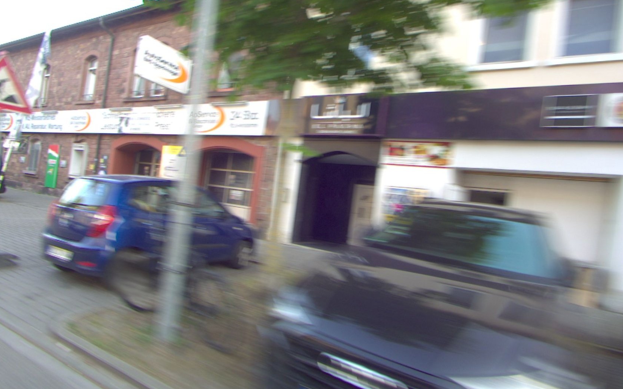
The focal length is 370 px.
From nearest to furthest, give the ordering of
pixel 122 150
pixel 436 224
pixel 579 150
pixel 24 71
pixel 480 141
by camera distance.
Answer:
1. pixel 436 224
2. pixel 579 150
3. pixel 480 141
4. pixel 122 150
5. pixel 24 71

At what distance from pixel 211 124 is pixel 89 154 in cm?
779

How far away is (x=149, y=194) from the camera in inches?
213

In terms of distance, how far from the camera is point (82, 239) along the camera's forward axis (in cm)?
470

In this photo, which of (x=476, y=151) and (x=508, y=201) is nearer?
(x=476, y=151)

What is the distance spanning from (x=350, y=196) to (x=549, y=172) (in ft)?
19.1

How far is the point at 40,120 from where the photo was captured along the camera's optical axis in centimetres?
1849

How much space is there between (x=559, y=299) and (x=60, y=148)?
20.6 m

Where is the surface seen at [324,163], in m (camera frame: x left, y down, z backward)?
(-0.43, -1.00, -12.51)

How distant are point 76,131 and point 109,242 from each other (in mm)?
14661

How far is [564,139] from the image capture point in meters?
7.03

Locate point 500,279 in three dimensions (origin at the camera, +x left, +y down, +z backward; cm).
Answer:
(-136, 59, -263)

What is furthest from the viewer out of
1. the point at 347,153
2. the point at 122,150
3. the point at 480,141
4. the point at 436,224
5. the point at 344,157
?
the point at 122,150

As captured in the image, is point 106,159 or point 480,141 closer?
point 480,141

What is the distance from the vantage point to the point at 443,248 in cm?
560

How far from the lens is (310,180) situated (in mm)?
10677

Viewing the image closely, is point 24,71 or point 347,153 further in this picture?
point 24,71

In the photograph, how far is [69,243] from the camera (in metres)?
4.81

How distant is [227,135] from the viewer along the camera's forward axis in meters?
11.6

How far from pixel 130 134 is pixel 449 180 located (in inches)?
472

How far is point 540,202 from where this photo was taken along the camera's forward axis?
7929 mm

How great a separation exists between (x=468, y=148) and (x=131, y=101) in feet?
42.0

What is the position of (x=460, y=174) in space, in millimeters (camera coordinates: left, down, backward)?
(-3541, -457, -8755)
